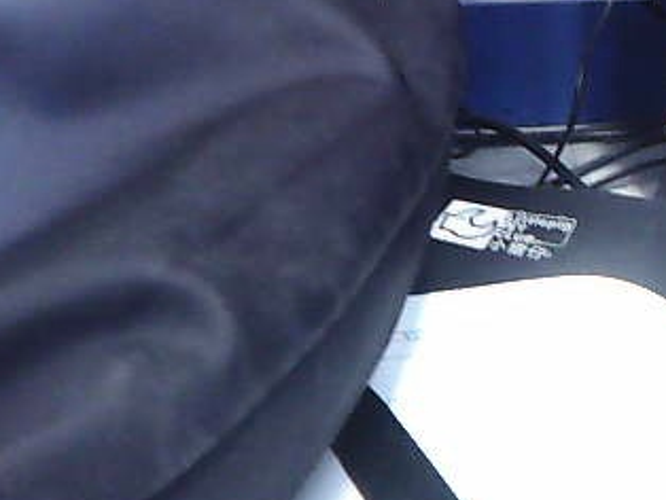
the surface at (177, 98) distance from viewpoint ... 284 millimeters.
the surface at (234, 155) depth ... 277 millimeters.
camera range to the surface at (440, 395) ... 395 millimeters.
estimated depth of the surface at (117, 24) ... 292 millimeters.
